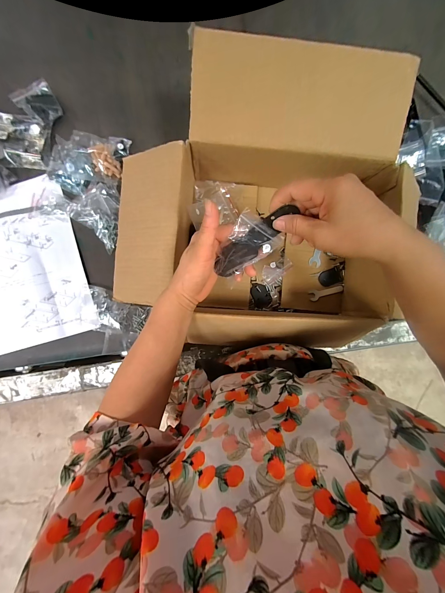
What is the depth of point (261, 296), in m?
0.46
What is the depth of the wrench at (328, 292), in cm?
45.8
